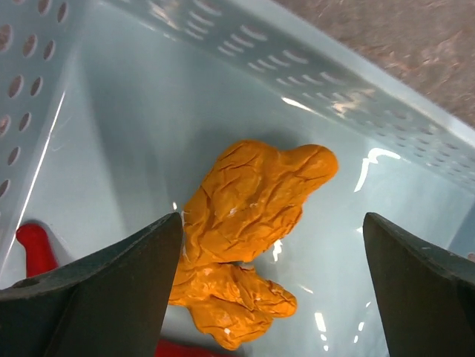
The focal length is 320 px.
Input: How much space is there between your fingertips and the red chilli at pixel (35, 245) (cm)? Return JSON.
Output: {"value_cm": 11.4}
